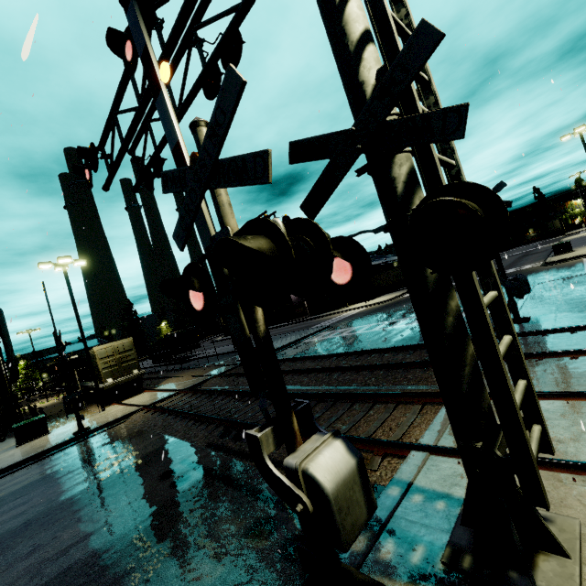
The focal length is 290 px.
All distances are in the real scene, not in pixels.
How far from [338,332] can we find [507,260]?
123ft

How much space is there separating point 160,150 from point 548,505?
9.11 m

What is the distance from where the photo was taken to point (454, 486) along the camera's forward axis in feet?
13.3

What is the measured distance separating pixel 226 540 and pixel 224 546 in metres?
0.11

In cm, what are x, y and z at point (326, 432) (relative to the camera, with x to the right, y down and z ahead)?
(36, 150, 314)

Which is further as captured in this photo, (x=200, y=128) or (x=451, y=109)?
(x=200, y=128)

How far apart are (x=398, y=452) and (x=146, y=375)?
33.5 m

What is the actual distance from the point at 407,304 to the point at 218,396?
817 inches

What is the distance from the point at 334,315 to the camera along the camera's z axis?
4059cm

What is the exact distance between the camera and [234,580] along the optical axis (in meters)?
3.92

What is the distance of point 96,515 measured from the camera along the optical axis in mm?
6656

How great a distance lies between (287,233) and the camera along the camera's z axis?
283 cm

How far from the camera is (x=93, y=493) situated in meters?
7.88

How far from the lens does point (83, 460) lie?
10.9m

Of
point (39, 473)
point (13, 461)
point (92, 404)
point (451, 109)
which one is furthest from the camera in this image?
point (92, 404)

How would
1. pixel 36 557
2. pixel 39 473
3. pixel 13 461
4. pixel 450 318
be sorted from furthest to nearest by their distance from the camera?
pixel 13 461 → pixel 39 473 → pixel 36 557 → pixel 450 318

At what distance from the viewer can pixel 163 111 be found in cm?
348

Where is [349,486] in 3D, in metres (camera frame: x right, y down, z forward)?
(0.48, 1.66, 2.52)

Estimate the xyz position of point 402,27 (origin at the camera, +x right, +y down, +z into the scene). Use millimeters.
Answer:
(1085, -2638, 2906)

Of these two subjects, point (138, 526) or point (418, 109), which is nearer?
point (418, 109)

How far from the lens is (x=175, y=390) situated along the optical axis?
17.8m

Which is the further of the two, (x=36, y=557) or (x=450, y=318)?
(x=36, y=557)

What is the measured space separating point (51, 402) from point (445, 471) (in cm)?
4809
